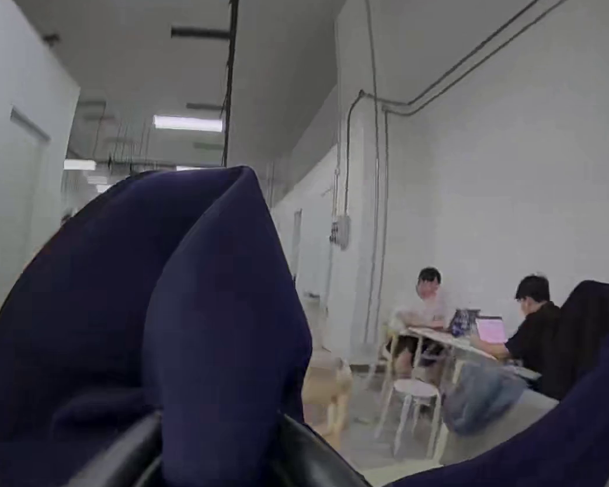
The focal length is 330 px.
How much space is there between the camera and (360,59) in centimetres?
407.4

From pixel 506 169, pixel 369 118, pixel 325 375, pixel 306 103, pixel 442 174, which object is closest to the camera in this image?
pixel 325 375

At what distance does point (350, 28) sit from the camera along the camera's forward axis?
14.406ft

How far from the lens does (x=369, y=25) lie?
407.9 centimetres

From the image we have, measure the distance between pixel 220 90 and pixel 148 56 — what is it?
2026 millimetres

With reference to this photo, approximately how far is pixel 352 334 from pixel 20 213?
371.8 centimetres

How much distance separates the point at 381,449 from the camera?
1.945m

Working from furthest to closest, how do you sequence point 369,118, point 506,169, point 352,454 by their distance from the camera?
point 369,118
point 506,169
point 352,454

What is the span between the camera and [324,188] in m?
5.221

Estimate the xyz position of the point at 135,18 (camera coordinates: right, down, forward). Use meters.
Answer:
(-2.681, -4.064, 4.453)

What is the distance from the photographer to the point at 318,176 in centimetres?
563.3

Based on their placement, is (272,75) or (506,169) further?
(272,75)

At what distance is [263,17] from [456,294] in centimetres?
507.9

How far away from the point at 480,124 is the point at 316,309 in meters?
3.326

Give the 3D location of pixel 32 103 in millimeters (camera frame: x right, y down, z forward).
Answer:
(-2419, -1377, 2174)

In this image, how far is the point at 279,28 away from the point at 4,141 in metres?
4.902

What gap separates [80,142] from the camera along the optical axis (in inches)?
285.45

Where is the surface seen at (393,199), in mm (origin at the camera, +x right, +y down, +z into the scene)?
(1077, -519, 3915)

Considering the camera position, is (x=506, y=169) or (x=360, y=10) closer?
(x=506, y=169)

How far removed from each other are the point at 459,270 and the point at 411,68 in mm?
2657

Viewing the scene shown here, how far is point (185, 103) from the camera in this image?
7885 millimetres

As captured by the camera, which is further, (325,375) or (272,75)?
(272,75)

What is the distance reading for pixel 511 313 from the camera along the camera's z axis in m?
2.285
